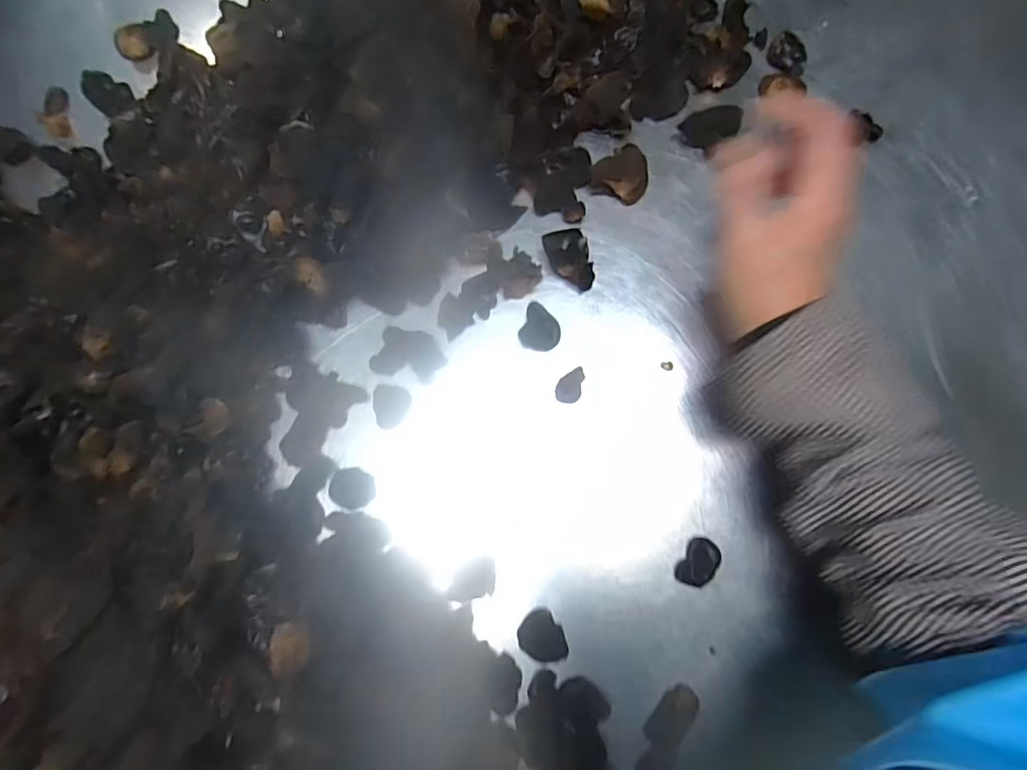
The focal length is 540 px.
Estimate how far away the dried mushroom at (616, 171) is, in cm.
44.0
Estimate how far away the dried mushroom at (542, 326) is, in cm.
43.0
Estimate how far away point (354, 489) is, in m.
0.401
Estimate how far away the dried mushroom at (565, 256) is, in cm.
43.7
